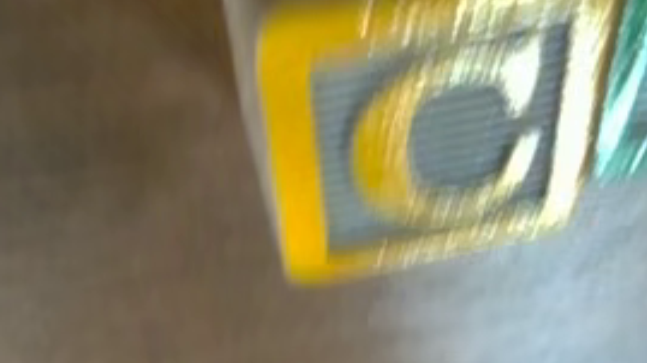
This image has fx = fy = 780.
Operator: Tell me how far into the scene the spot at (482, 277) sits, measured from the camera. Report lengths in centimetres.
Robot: Around 13.2 cm
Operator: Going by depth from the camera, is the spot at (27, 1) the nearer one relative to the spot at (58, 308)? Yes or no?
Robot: Yes
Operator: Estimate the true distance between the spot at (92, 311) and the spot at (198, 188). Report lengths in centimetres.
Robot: Around 2.8 cm
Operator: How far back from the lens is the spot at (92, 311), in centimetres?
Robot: Around 11.7 cm
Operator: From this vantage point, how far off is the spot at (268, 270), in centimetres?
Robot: Around 11.9 cm
